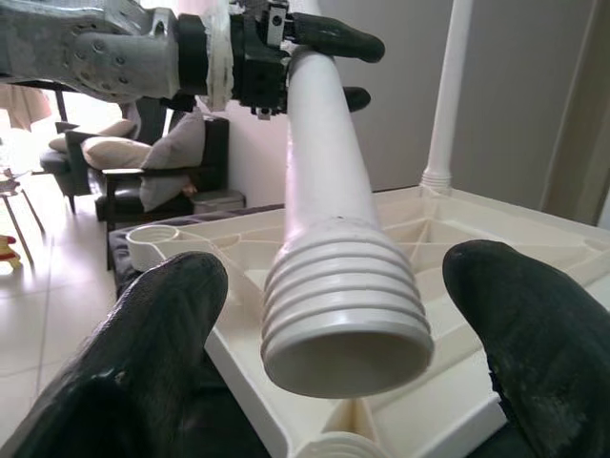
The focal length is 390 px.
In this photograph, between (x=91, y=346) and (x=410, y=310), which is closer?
(x=91, y=346)

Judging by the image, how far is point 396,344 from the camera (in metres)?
0.08

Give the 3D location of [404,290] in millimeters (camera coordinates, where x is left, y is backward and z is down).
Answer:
(-22, -86, 15)

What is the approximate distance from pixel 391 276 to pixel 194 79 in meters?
0.22

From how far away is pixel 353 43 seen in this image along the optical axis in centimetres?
25.5

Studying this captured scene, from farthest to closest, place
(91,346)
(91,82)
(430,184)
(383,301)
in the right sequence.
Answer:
(430,184) > (91,82) > (383,301) > (91,346)

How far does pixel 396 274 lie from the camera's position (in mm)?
86

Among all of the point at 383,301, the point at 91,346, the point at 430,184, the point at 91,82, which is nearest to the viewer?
the point at 91,346

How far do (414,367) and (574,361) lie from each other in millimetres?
34

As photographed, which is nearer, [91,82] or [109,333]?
[109,333]

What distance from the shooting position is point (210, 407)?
23.9 cm

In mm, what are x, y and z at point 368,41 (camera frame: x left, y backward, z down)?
(-43, -262, -124)

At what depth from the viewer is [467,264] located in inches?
3.56

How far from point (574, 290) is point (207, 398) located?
0.761ft

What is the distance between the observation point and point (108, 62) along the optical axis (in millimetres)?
226

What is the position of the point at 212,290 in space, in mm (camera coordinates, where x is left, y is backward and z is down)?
(21, -88, 15)

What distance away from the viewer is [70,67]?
0.746 feet

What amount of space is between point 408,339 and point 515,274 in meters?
0.03

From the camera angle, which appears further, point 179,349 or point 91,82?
point 91,82

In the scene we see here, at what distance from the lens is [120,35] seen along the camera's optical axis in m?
0.22

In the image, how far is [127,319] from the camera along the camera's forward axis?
2.55 inches

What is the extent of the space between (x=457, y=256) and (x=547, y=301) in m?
0.03

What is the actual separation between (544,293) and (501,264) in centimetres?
1.3
